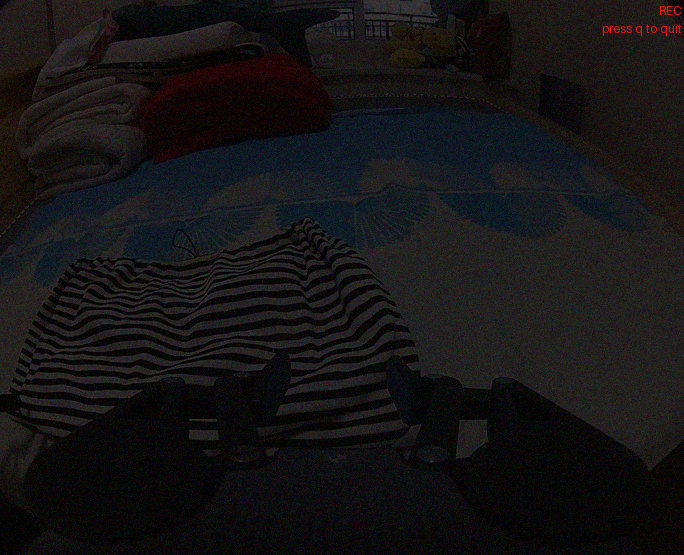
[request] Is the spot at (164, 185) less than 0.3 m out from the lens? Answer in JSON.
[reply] {"answer": false}
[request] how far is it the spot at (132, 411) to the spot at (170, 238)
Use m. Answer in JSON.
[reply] {"answer_m": 0.516}
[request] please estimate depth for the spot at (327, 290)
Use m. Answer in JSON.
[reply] {"answer_m": 0.335}
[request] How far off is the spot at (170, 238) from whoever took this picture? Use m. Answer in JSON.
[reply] {"answer_m": 0.506}
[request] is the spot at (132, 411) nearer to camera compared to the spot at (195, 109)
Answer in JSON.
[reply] {"answer": true}
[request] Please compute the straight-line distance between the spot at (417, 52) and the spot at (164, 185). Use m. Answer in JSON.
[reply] {"answer_m": 1.202}
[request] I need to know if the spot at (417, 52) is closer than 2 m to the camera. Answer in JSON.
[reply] {"answer": true}
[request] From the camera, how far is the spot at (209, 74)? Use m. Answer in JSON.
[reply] {"answer_m": 0.704}
